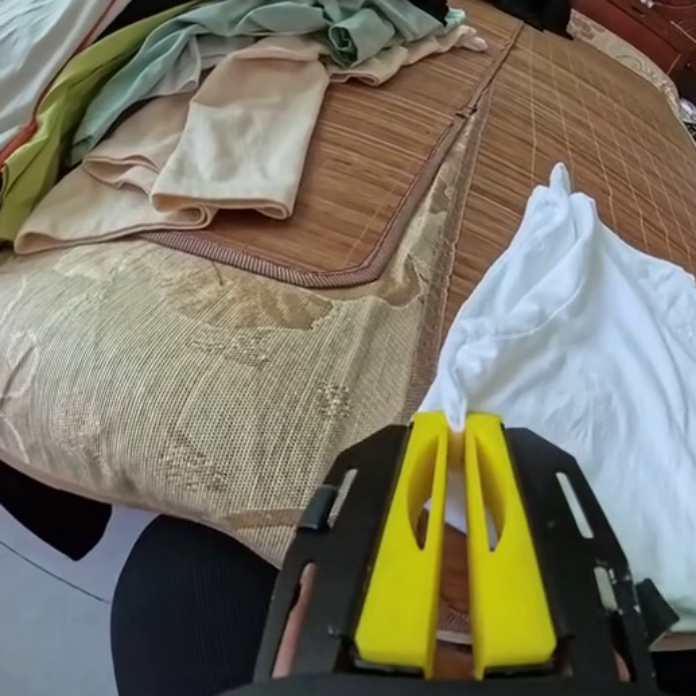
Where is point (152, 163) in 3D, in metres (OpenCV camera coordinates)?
(-0.174, -0.162, 0.302)

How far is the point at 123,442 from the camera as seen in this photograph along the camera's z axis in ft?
0.615

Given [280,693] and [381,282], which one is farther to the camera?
[381,282]

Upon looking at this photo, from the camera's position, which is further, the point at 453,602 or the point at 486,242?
the point at 486,242

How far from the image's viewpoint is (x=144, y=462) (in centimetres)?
18.6

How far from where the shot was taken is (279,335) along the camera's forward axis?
0.230 meters

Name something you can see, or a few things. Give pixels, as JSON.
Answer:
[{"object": "white t-shirt", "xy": [595, 372]}]

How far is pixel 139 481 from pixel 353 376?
0.445 ft

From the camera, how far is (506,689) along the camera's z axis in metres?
0.037

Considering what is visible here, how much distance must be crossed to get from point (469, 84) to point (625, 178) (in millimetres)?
320

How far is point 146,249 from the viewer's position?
0.277m

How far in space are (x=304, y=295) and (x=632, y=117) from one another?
3.719ft

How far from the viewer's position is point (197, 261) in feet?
0.899

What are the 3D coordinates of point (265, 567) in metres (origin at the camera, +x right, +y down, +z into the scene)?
(-0.055, 0.124, 0.201)

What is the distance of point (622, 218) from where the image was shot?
0.462m

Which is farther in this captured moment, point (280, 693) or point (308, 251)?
point (308, 251)

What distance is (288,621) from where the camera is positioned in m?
0.062

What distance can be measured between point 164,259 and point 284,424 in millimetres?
164
